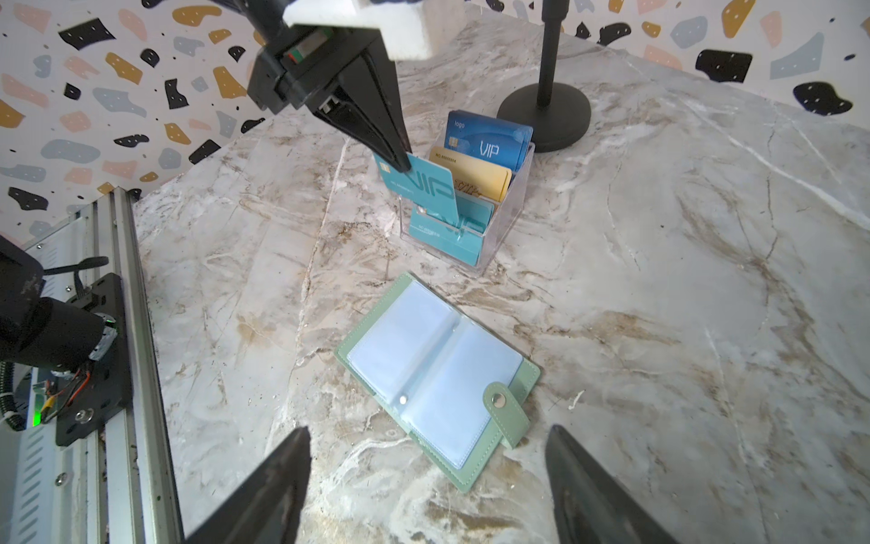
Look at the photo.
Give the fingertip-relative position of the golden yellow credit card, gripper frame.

Approximately 5.5 cm right, 2.7 cm up and 24.0 cm forward.

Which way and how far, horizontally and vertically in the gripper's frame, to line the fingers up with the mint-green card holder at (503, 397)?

The in-plane displacement from the gripper axis to the mint-green card holder at (503, 397) amounts to 5.7 cm right and 9.2 cm down.

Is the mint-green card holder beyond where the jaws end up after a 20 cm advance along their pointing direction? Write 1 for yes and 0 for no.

0

